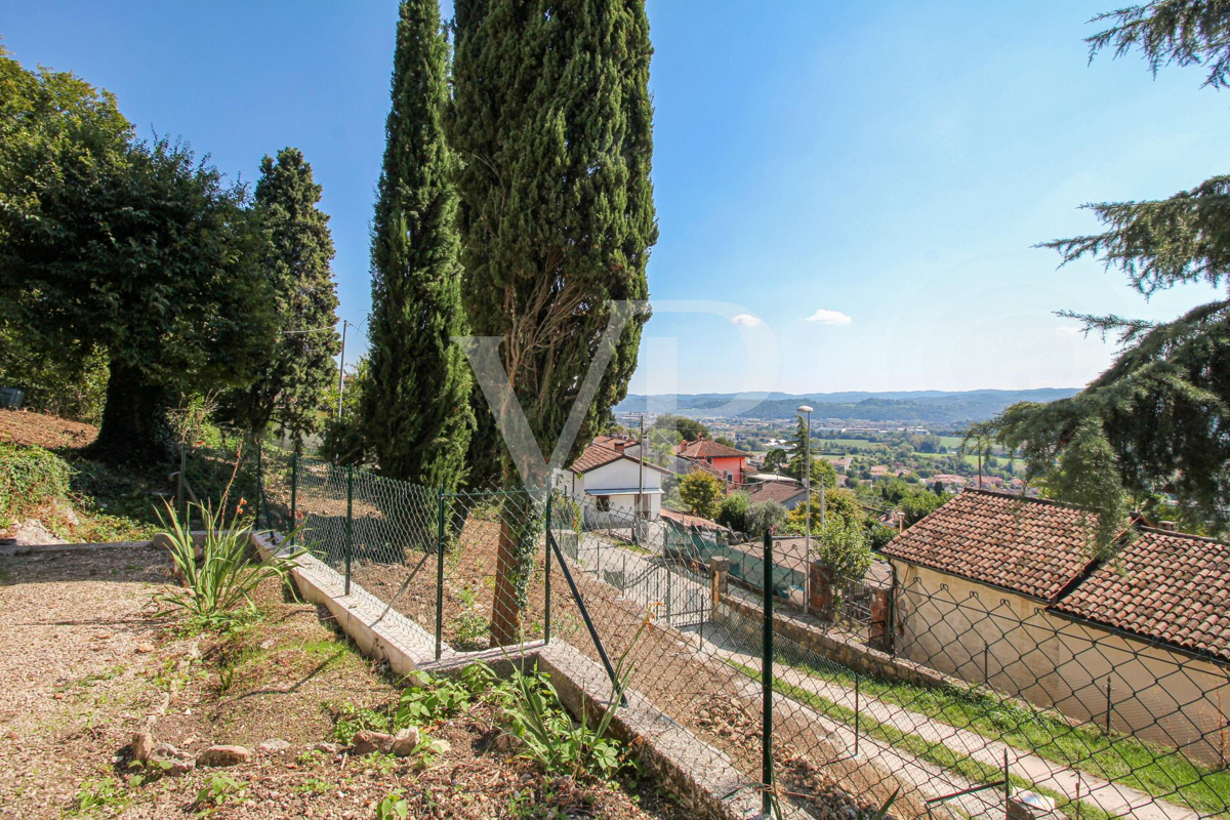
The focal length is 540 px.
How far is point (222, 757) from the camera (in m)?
2.504
